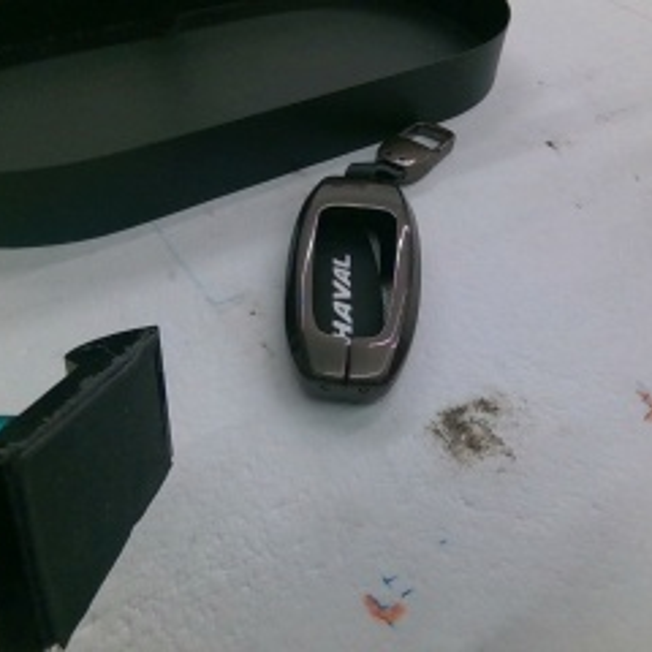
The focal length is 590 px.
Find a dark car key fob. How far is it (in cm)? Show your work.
Location: (354, 256)
Opposite edges: (291, 244), (419, 269)
Size in the image = sqrt((419 - 291)^2 + (269 - 244)^2) = 130 px
Actual size ≈ 4.1 cm
Depth = focal length * actual size / size in the image = 590 * 4.1 / 130 = 18.6 cm
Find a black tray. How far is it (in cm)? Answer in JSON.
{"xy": [42, 120], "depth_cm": 24.9}
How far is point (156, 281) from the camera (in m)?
0.195
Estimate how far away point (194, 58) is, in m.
0.292
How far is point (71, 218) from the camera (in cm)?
19.6
